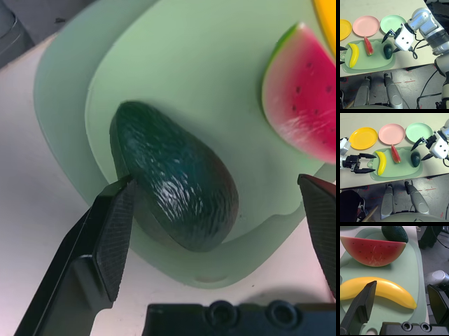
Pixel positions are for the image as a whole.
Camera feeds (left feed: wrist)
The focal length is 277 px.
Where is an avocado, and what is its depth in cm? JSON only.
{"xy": [178, 185], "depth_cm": 12.9}
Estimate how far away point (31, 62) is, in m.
0.150
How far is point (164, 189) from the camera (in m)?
0.128
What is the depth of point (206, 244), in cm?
15.3
